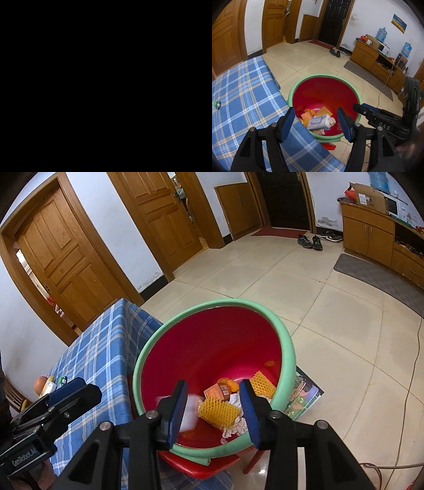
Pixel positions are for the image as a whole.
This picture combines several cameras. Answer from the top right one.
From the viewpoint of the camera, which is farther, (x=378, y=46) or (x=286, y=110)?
(x=378, y=46)

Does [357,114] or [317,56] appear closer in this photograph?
[357,114]

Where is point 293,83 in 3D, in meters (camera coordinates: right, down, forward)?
(-0.295, -0.058, 1.004)

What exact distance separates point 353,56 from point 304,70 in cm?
131.1

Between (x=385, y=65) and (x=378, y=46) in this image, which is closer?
(x=378, y=46)

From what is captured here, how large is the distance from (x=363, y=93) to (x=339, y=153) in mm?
949

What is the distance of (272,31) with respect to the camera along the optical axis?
56.01 inches

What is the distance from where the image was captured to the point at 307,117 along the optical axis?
0.396 meters

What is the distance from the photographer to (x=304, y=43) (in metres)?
2.113

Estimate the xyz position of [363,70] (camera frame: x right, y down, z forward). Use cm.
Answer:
(111.4, -40.2, 169.3)

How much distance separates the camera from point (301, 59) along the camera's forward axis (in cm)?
144.0

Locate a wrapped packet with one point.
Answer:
[318,122]

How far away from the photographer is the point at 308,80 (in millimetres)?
307

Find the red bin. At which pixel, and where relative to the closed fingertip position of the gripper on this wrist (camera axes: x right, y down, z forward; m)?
[324, 91], offset (0.037, -0.015, 0.259)

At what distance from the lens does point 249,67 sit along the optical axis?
0.239 metres

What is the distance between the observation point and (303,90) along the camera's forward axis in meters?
0.322

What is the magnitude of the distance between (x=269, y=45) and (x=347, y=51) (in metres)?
2.247

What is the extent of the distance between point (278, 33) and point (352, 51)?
218.8 cm

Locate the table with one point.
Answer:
[245,84]

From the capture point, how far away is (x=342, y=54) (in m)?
2.071
